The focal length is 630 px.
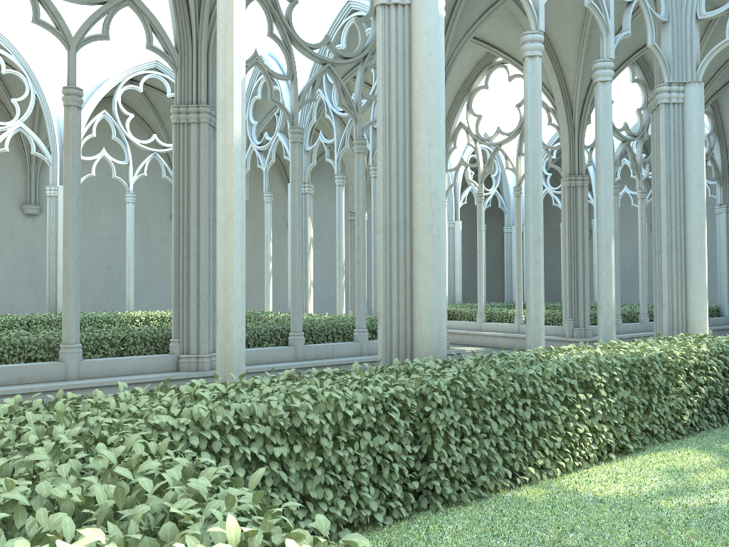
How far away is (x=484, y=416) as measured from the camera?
167 inches

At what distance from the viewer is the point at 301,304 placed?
33.0 ft

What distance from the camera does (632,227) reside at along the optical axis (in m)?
26.9

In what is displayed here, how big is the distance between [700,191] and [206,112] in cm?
661

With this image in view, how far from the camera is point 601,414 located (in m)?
5.08

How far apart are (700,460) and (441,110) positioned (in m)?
3.55

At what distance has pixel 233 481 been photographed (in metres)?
1.92

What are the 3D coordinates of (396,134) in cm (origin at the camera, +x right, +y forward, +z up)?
(26, 518, 114)

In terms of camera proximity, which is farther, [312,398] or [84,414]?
[312,398]

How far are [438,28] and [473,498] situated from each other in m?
3.62

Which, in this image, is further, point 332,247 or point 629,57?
point 332,247

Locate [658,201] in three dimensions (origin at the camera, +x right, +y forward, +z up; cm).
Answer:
(380, 816, 92)

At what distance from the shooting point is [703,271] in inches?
310

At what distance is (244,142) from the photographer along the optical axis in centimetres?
443

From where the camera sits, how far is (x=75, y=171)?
26.2 ft

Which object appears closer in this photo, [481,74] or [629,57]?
[629,57]

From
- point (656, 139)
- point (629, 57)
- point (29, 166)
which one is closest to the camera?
point (656, 139)

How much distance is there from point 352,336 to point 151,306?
12354 millimetres

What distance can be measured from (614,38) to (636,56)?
8.49 meters

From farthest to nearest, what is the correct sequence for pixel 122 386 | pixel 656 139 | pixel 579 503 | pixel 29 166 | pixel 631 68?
pixel 29 166 → pixel 631 68 → pixel 656 139 → pixel 579 503 → pixel 122 386

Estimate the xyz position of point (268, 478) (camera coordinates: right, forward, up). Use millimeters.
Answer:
(-495, 3236, -1049)

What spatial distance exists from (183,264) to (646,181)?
75.6ft

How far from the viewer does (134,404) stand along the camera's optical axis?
9.97 ft
